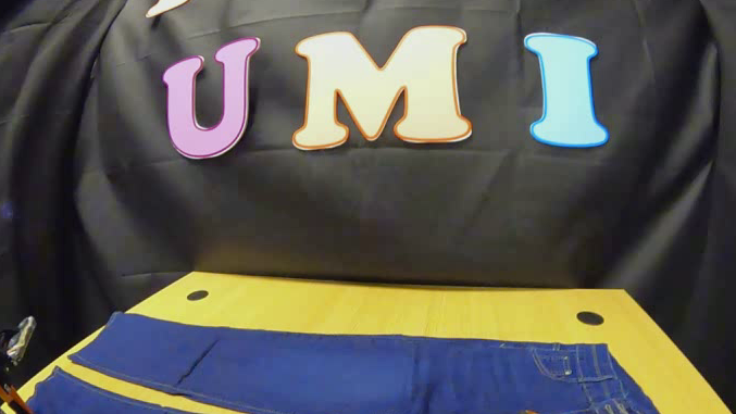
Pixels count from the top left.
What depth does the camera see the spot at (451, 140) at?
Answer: 649 mm
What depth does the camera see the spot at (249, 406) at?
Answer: 362 mm
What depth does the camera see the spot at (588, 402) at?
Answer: 289 mm
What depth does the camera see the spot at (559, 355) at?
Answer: 399 mm
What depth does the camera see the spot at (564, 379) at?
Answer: 345 mm
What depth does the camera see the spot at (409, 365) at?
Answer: 440 mm
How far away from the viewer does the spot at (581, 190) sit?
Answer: 609 mm
